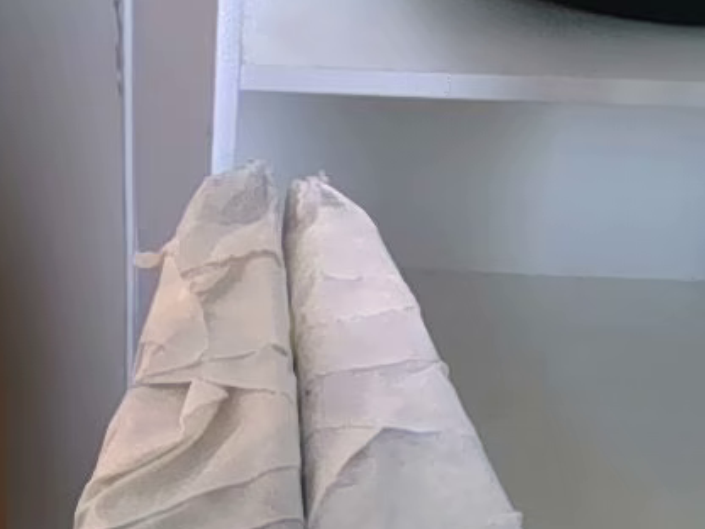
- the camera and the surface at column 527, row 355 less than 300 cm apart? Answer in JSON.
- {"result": true}
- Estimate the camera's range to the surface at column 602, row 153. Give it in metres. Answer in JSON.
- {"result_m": 1.25}
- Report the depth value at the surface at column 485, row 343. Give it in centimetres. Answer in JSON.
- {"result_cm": 120}
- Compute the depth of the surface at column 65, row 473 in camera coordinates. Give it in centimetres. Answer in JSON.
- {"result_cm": 78}
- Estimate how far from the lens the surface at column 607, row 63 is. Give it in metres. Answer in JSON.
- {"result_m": 0.77}
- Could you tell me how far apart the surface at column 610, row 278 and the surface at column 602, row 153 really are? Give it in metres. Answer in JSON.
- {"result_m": 0.16}
